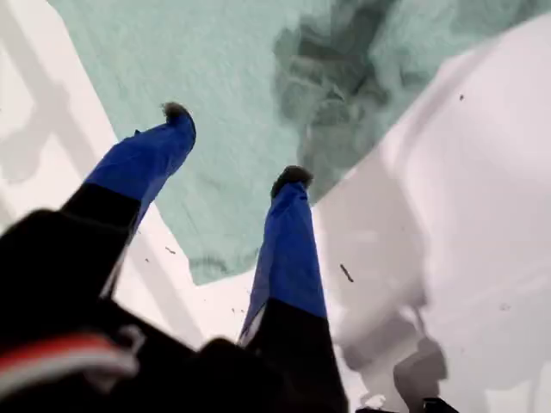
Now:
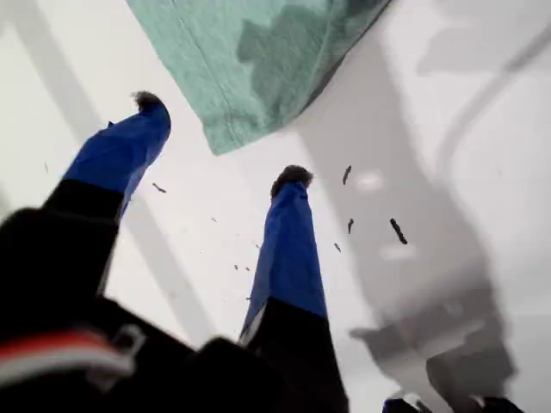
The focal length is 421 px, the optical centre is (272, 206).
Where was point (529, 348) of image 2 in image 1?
[461, 349]
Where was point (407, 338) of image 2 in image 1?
[374, 349]
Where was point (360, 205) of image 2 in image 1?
[332, 246]
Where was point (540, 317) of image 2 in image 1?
[464, 323]
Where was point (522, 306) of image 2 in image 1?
[450, 316]
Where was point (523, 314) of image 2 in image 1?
[453, 322]
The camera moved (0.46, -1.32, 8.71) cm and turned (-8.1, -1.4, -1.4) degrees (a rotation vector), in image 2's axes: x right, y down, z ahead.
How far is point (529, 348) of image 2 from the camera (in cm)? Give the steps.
Match in image 1: (461, 349)
Lens distortion: small
Without the rotation = (461, 349) rotated by (8.1, 1.4, 1.4) degrees = (463, 291)
Parallax in x = 463 - 529 = -66 px
Pixels from centre = 463 - 272 = 191 px
Depth = (focal length * move right - pixels from centre * move ahead) / parallax = (421 * 0.46 - 191 * 8.71) / (-66) = (193.66 - 1663.61) / (-66) = -1469.95 / (-66) = 22.3 cm
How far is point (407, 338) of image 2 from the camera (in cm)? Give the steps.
Match in image 1: (374, 349)
Lens distortion: small
Without the rotation = (374, 349) rotated by (8.1, 1.4, 1.4) degrees = (378, 288)
Parallax in y = 288 - 338 = -50 px
Pixels from centre = 288 - 206 = 82 px
Depth = (focal length * move down - pixels from centre * move ahead) / parallax = (421 * (-1.32) - 82 * 8.71) / (-50) = (-555.72 - 714.22) / (-50) = -1269.94 / (-50) = 25.4 cm
